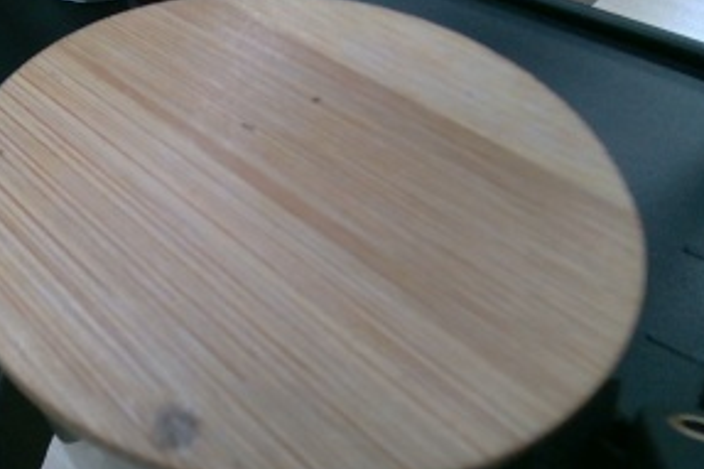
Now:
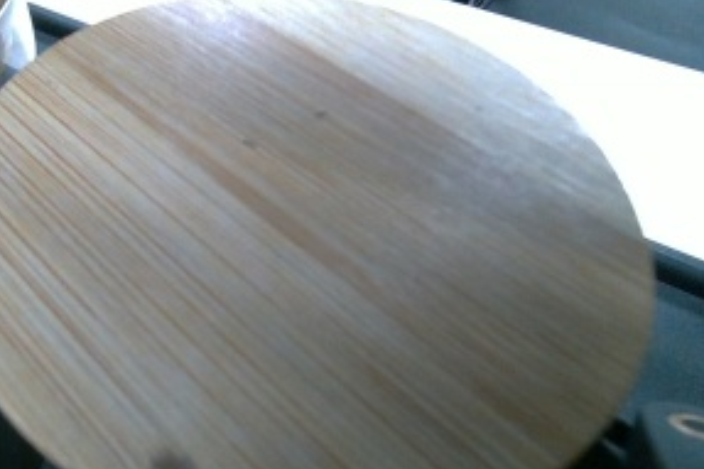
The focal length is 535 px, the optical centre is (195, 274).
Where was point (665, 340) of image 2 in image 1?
[667, 90]
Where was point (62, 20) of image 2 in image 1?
out of view
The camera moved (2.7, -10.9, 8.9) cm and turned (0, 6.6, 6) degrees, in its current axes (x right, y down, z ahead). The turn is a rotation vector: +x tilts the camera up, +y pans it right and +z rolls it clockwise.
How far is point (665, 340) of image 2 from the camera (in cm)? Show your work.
Same point in image 1: (667, 90)
Lens distortion: small
Without the rotation = (667, 90) rotated by (0, -6.6, -6) degrees = (548, 64)
Disparity in y = 64 - 340 = -276 px
Pixels from centre = 64 - 274 = -210 px
Depth = (focal length · move down - pixels from centre · move ahead) / disparity = (535 · (-10.9) - (-210) · 8.9) / (-276) = (-5831.5 - (-1869)) / (-276) = -3962.5 / (-276) = 14.4 cm
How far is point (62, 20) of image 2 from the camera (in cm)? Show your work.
Same point in image 1: out of view, so can't triangulate
Estimated depth ≈ 21.6 cm
